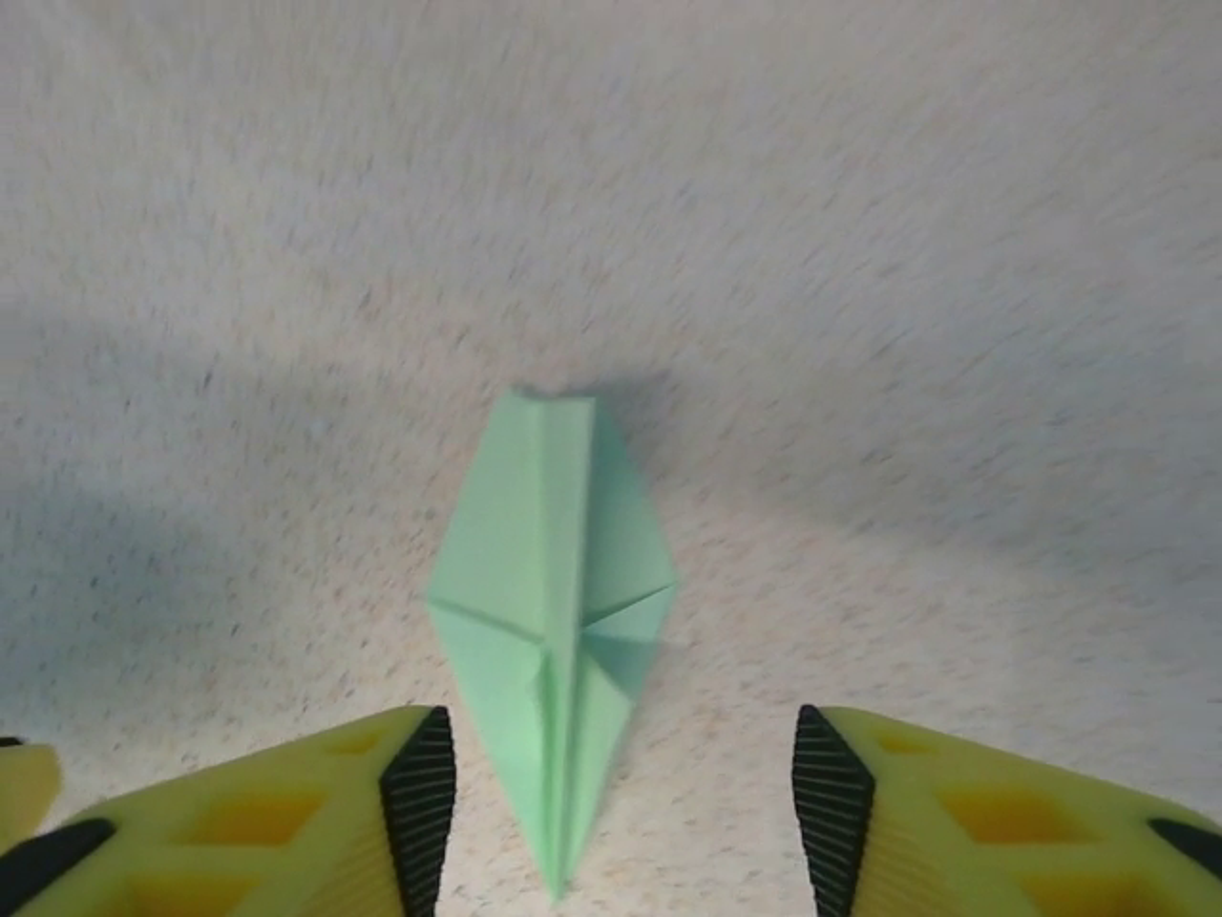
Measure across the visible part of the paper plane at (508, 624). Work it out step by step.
True size ~ 9.9 cm
Edges: (428, 596), (645, 673)
Size in pixels = sqrt((645 - 428)**2 + (673 - 596)**2) = 230 px
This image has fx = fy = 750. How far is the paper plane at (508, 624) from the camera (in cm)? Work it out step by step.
Depth = focal length * true size / size in pixels = 750 * 9.9 / 230 = 32.3 cm
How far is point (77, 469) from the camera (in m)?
0.354
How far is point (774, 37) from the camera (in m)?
0.408
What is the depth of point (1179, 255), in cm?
35.1
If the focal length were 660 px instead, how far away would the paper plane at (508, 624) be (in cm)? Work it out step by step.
Depth = focal length * true size / size in pixels = 660 * 9.9 / 230 = 28.4 cm
